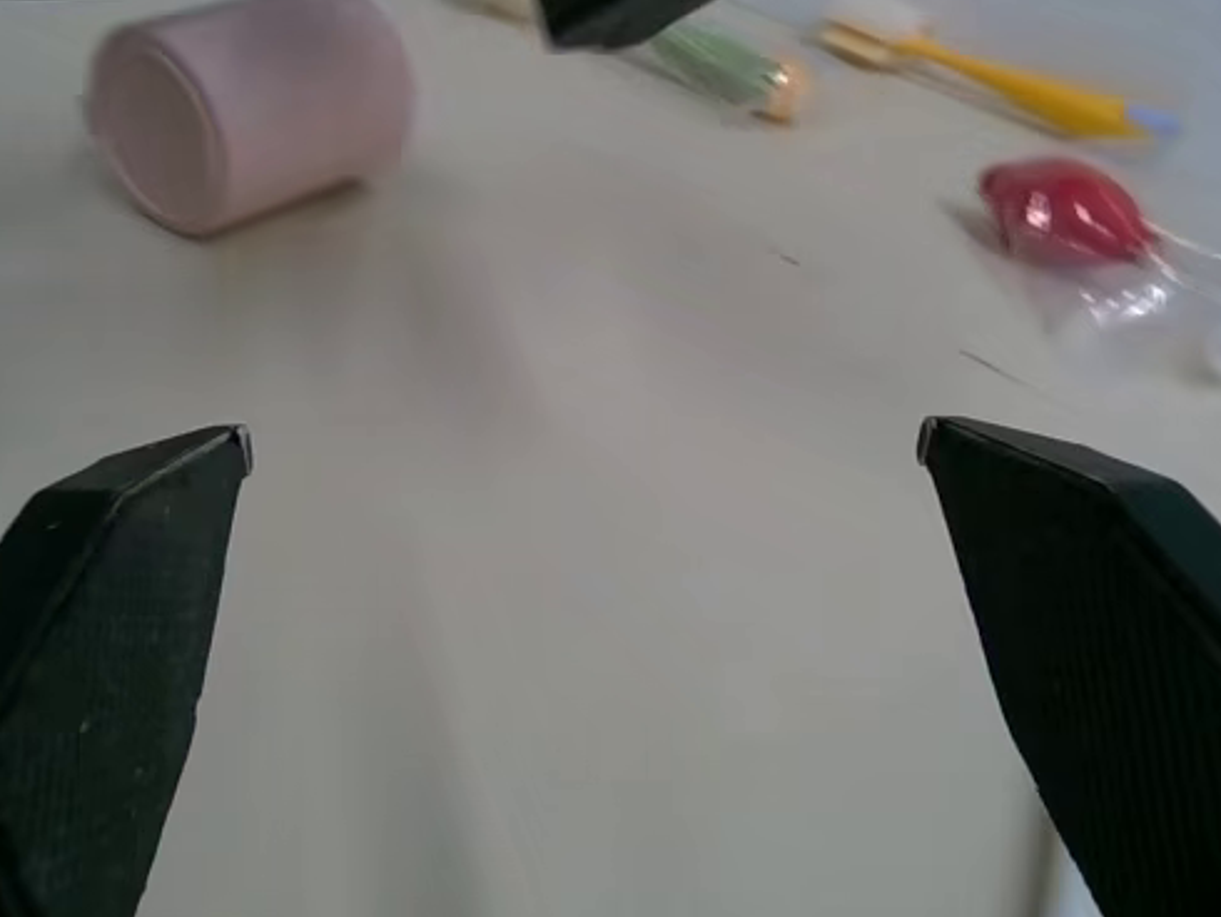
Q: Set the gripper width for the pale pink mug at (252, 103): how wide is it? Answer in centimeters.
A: 7.3 cm
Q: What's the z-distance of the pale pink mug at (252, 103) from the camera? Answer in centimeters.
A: 33.8 cm
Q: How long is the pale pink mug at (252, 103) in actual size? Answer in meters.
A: 0.121 m
